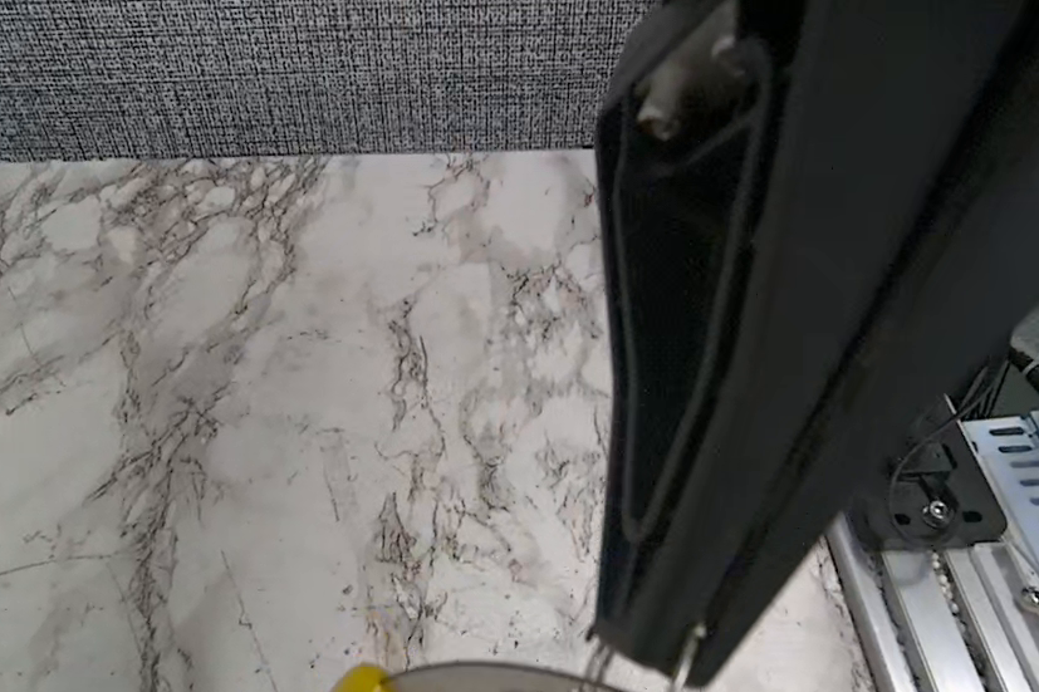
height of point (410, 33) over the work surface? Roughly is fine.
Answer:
5 centimetres
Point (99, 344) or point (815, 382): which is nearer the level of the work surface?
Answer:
point (99, 344)
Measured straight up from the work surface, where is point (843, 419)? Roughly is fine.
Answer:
28 centimetres
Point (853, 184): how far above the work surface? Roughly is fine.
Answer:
30 centimetres
